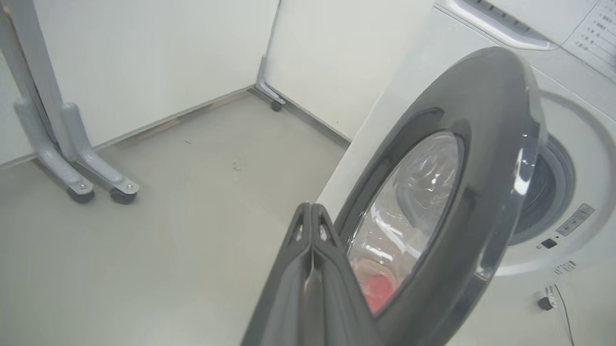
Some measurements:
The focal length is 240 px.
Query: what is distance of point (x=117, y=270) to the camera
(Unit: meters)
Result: Around 0.499 m.
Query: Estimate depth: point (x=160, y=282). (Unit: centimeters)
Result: Point (x=160, y=282) sits about 52.9 cm away.
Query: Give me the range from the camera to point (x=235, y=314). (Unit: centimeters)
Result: Close to 57.5 cm.
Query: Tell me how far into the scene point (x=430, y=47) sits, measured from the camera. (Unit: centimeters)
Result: Roughly 31.3 cm.
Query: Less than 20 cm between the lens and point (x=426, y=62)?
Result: No
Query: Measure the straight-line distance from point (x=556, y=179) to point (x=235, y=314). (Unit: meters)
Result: Looks like 0.719 m.
